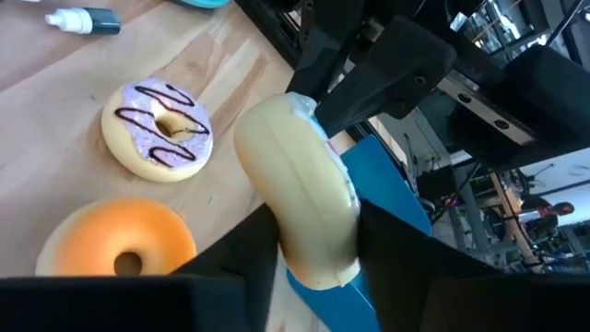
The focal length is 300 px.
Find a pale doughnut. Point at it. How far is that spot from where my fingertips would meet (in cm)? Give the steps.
Where the fingertips would meet: at (322, 214), depth: about 10.9 cm
Pale doughnut: at (289, 160), depth: about 9.2 cm
Forward = object depth - fingertip depth = 9.2 - 10.9 = -1.7 cm
Right of the fingertips: about -1.2 cm
Down from the fingertips: about -2.0 cm
Distance = sqrt(forward^2 + right^2 + down^2) = sqrt((-1.7)^2 + (-1.2)^2 + (-2.0)^2) = 2.9 cm
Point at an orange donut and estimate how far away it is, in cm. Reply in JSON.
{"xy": [120, 226], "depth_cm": 16.7}
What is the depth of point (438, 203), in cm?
317.3
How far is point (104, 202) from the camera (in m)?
0.169
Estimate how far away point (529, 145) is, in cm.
13.3
